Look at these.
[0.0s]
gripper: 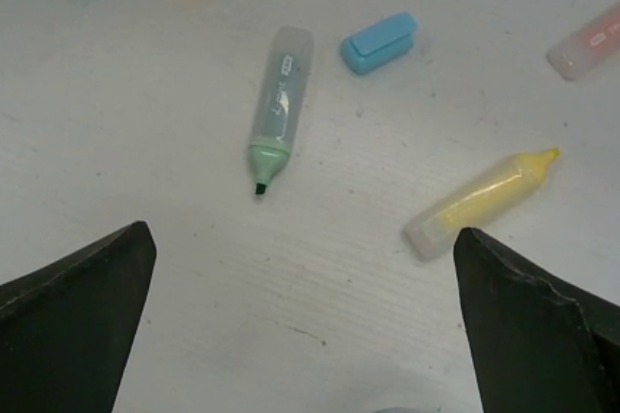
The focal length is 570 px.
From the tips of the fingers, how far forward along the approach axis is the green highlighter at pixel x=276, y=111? 14.8 cm
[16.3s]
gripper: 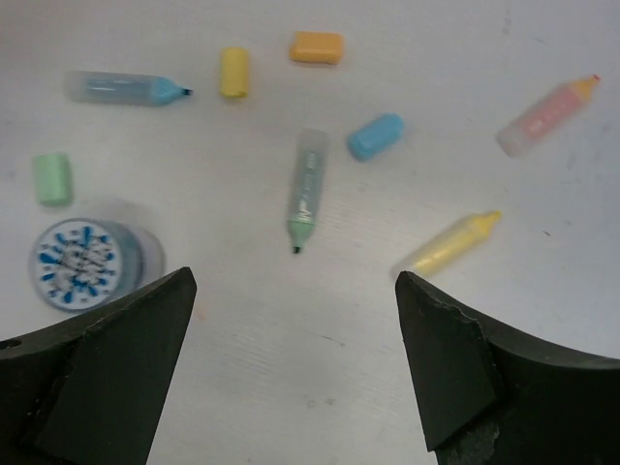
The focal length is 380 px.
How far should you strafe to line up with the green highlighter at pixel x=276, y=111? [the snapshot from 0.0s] 2.3 cm to the left
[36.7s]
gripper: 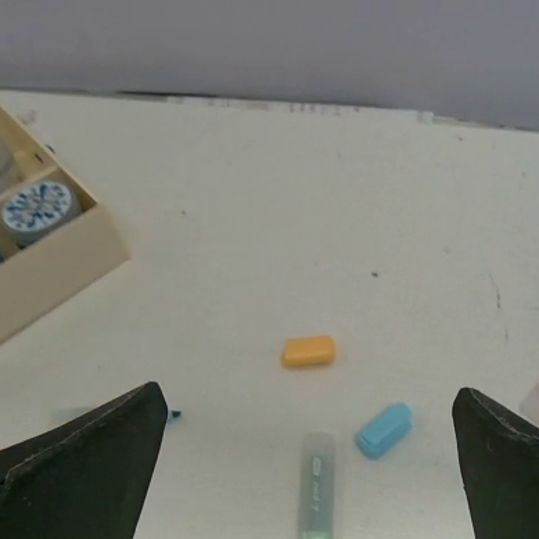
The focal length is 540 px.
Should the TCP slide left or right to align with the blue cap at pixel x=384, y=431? right
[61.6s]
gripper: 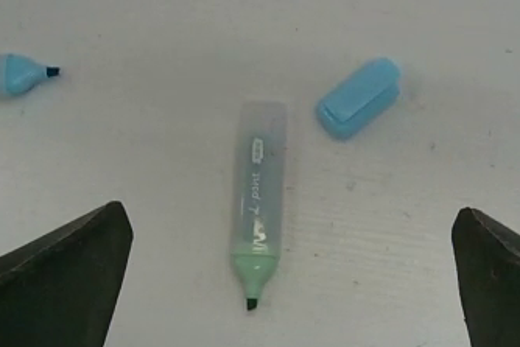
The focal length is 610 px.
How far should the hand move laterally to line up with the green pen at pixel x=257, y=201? 2.2 cm to the left
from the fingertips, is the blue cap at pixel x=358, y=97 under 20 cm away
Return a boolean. true
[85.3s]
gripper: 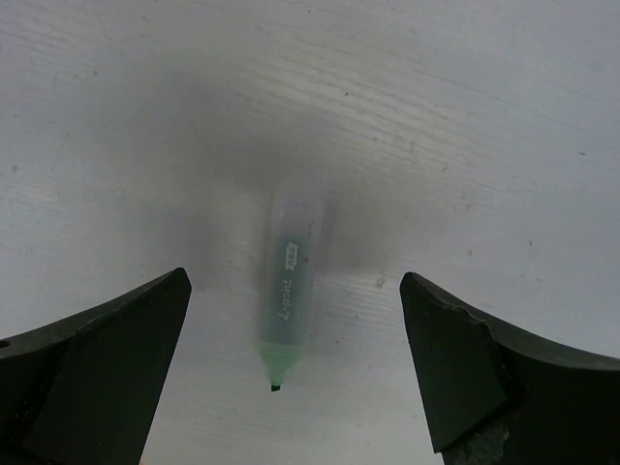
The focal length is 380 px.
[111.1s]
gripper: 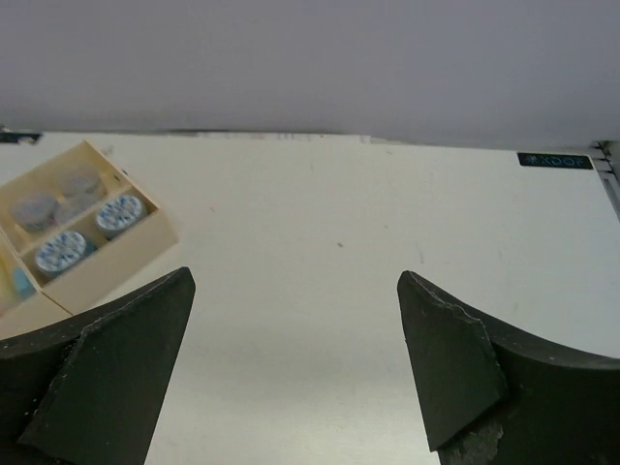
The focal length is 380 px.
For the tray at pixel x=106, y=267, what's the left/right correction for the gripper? 25.4 cm to the left
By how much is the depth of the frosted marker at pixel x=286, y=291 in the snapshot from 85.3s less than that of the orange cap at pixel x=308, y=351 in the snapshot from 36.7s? 26.1 cm
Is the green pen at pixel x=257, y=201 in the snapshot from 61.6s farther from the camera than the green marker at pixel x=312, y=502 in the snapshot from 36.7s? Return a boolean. false
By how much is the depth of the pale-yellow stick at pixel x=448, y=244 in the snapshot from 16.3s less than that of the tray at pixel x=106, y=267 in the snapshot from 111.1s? 16.9 cm
